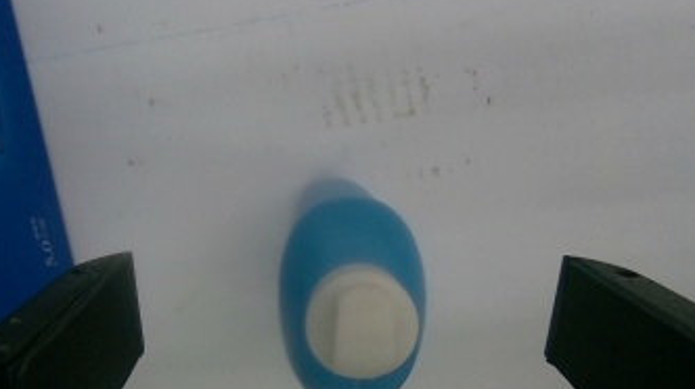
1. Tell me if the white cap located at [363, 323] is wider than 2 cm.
yes
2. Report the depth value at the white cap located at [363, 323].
12.5 cm
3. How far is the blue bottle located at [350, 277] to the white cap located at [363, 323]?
1.4 cm
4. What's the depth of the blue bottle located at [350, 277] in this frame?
13.1 cm
